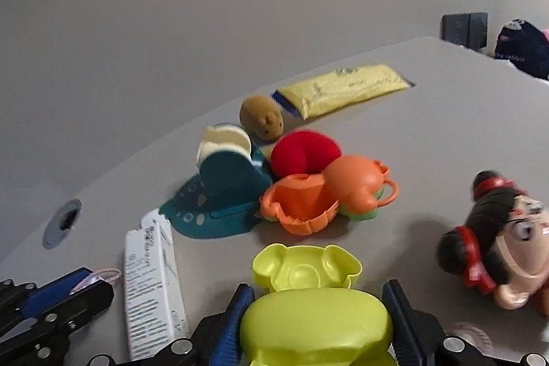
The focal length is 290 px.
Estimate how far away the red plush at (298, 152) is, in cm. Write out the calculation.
Physical size ≈ 4.9 cm
Edges: (269, 156), (340, 148)
Size in the image = sqrt((340 - 269)^2 + (156 - 148)^2) = 71 px
Depth = focal length * physical size / size in the image = 290 * 4.9 / 71 = 20.0 cm
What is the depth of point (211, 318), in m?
0.094
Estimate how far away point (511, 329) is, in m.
0.121
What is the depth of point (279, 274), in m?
0.125
